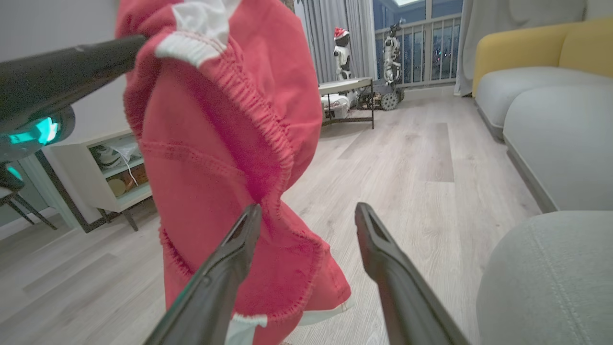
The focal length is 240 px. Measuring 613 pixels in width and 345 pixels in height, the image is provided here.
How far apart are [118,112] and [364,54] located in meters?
3.02

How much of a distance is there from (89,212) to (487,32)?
4006mm

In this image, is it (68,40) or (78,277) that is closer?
(78,277)

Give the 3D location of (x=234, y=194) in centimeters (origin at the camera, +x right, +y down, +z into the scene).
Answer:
(-4.9, 1.5, 16.4)

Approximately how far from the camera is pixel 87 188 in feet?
4.31

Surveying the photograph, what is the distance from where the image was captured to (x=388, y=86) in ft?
9.76

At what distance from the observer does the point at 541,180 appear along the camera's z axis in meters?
0.86

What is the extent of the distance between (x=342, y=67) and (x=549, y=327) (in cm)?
334.3

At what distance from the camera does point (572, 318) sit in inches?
9.22

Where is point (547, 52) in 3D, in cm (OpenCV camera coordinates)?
(202.3, -101.2, 192.0)

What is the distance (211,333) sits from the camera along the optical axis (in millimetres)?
65

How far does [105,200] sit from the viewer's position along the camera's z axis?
1.30 metres

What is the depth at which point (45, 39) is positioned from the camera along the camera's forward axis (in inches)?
45.78

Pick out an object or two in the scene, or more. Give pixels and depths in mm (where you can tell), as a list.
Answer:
- small table (348, 84)
- hanging shorts (225, 158)
- low white cabinet (96, 168): 1182 mm

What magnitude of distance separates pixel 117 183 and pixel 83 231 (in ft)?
1.35

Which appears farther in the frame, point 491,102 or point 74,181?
point 491,102

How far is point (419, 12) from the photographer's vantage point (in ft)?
10.23

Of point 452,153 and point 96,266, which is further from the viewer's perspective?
point 452,153
